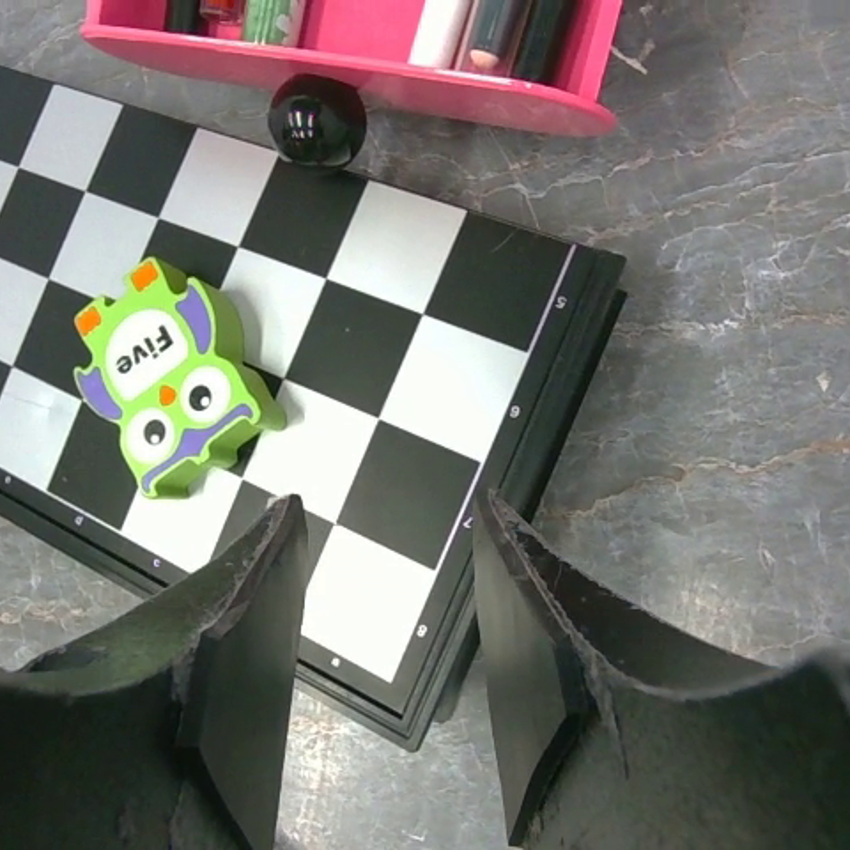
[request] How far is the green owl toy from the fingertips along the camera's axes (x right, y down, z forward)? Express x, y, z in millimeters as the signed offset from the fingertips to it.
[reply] (-71, -31, 92)
